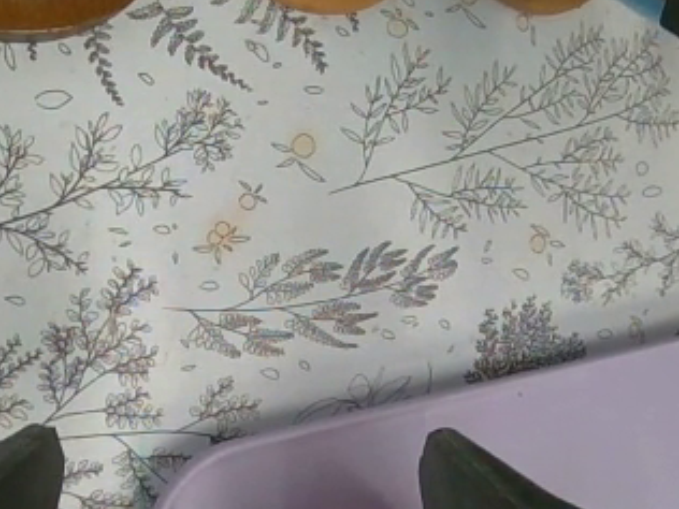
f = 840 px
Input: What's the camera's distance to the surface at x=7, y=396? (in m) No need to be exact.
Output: 0.24 metres
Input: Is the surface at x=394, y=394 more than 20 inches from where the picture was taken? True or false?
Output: false
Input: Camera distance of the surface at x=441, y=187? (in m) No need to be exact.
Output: 0.31 metres
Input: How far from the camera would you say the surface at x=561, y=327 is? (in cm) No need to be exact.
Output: 34 centimetres
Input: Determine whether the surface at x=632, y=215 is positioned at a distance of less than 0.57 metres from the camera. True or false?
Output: true
